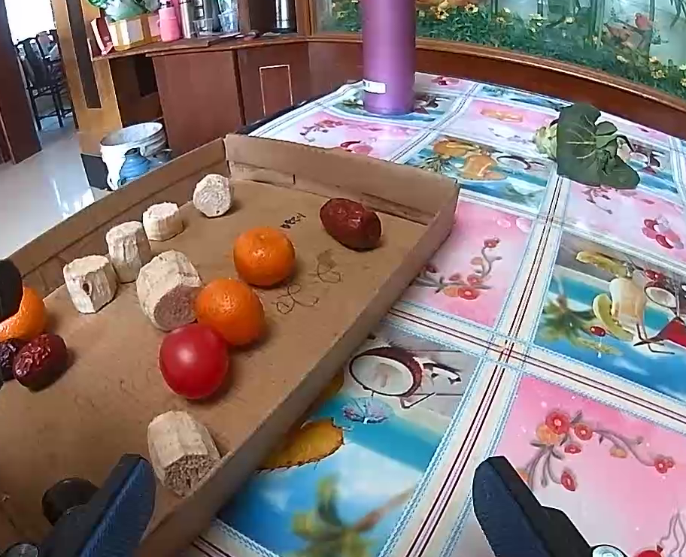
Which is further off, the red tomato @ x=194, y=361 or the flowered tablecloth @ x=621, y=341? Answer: flowered tablecloth
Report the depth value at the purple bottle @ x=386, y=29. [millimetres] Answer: 469
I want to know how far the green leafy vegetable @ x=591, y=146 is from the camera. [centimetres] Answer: 38.2
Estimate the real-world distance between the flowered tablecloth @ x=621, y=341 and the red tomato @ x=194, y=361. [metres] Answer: 0.218
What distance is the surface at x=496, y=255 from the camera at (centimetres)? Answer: 28.4
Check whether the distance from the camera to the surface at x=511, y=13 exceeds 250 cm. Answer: no
